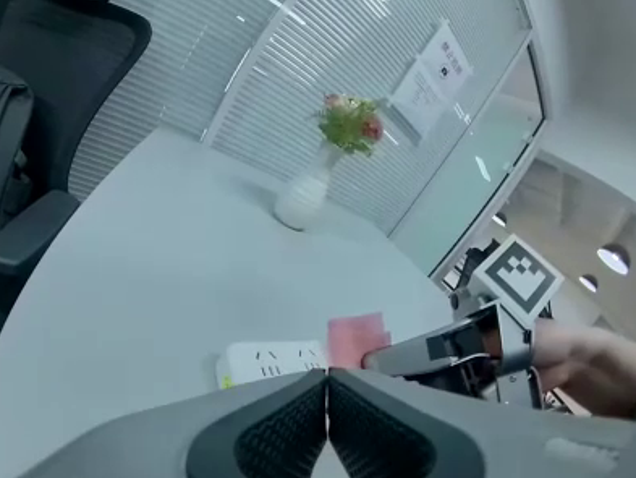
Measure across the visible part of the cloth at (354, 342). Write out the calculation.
Physical span ≈ 6.1 cm
Edges: (325, 346), (389, 338)
Apparent span = √((389 - 325)² + (346 - 338)²) = 64 px
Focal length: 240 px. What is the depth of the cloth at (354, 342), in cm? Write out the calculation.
Distance = focal length · physical span / apparent span = 240 · 6.1 / 64 = 22.9 cm
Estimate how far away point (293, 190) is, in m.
0.519
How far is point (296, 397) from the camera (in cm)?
7.8
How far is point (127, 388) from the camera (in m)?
0.121
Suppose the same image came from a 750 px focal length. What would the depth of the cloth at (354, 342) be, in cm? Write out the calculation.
Distance = focal length · physical span / apparent span = 750 · 6.1 / 64 = 71.5 cm
